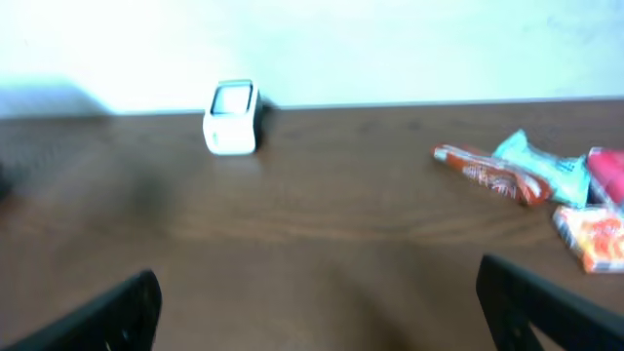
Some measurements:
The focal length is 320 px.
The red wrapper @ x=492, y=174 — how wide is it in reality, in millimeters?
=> 40 mm or so.
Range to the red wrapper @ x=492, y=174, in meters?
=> Its depth is about 0.424 m.
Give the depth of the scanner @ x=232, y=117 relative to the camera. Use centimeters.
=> About 52.0 cm.
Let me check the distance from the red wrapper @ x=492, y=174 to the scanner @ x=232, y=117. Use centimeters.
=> Straight line: 39.7 cm.
